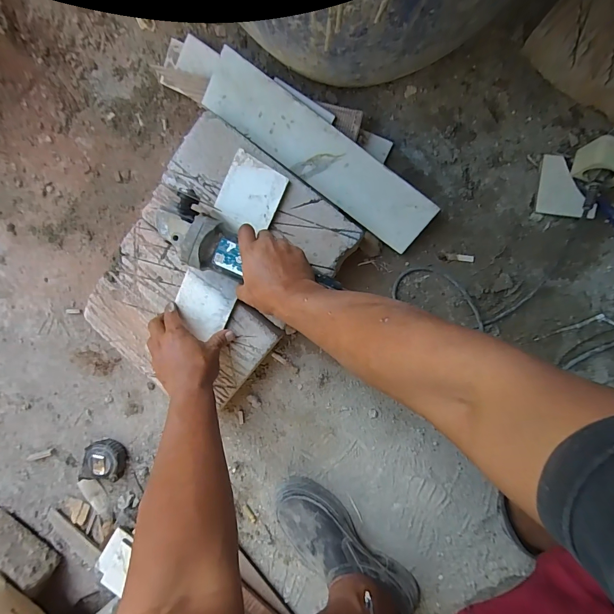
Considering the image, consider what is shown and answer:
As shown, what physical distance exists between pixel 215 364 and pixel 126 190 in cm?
38.0

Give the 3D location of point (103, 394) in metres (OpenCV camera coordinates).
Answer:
(-0.386, 0.166, 0.683)

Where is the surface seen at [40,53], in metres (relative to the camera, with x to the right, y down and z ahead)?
(-0.440, -0.419, 0.593)

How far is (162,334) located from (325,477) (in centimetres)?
36.4

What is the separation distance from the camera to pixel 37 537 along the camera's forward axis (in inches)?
27.33

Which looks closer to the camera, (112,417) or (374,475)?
(374,475)

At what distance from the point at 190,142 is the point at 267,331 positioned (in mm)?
313

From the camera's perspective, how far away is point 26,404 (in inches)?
26.96

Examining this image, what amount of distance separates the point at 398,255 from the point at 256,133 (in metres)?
0.297

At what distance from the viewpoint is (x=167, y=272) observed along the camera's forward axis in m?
0.572

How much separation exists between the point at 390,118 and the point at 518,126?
19.8 centimetres

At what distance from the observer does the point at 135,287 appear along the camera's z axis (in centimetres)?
58.4

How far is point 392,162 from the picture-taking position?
1.904 ft

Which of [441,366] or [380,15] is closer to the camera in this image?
[441,366]

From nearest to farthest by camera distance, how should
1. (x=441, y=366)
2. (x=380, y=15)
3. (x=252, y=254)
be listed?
(x=441, y=366)
(x=380, y=15)
(x=252, y=254)

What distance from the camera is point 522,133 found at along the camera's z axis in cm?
55.8

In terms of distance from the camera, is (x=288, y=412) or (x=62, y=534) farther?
(x=62, y=534)

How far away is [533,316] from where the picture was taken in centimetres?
56.7

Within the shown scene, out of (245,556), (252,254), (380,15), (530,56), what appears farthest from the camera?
(245,556)

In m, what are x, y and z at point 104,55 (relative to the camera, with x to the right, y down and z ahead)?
(-0.345, -0.429, 0.614)

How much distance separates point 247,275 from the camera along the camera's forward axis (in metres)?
0.458

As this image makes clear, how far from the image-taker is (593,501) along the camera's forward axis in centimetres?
15.7

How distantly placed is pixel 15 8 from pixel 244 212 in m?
0.488
